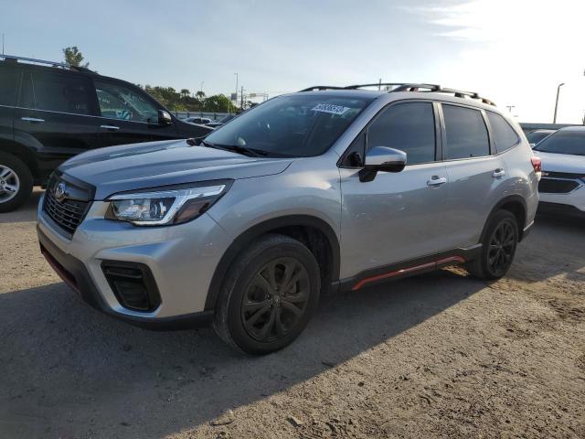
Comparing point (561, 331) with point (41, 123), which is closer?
point (561, 331)

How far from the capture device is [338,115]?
147 inches

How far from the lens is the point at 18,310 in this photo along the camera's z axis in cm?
361

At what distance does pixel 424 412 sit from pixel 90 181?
230 centimetres

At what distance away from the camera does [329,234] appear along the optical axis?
130 inches

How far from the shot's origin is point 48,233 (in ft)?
10.4

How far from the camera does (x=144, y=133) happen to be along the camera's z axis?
7.45m

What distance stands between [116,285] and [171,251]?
0.38m

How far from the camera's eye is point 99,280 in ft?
8.95

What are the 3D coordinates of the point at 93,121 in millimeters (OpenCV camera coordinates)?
(-2757, -1363, 6934)

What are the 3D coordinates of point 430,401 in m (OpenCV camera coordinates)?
(0.78, 1.04, 2.84)

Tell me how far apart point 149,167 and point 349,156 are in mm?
1336

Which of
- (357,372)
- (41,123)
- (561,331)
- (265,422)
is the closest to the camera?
(265,422)

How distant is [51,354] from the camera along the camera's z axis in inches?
121

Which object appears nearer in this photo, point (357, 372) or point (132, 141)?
point (357, 372)

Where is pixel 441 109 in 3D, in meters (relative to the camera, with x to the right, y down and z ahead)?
(1.27, -0.94, 4.26)

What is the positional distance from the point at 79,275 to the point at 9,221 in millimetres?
3953

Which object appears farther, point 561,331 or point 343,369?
point 561,331

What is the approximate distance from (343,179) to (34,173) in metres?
4.98

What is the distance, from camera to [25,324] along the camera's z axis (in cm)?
341

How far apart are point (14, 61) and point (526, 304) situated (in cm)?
661

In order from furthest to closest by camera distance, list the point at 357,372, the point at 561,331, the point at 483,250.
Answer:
1. the point at 483,250
2. the point at 561,331
3. the point at 357,372

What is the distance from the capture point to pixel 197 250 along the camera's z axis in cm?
271
